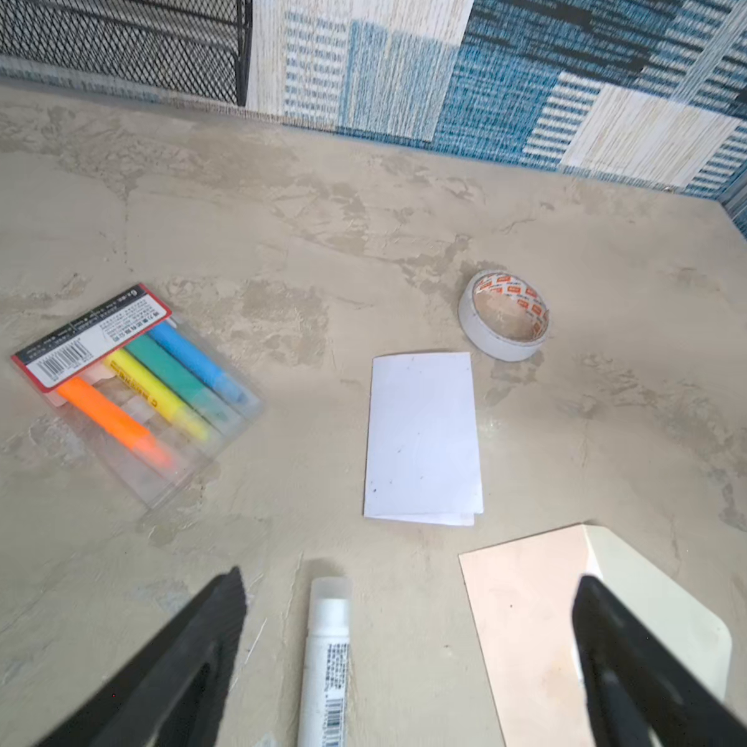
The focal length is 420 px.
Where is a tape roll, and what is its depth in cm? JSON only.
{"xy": [501, 307], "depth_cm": 44.1}
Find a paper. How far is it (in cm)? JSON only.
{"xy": [422, 437], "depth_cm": 32.1}
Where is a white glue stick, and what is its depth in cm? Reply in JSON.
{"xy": [327, 647], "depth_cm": 23.3}
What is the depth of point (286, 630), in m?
0.252
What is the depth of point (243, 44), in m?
0.404
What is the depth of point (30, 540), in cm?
24.1
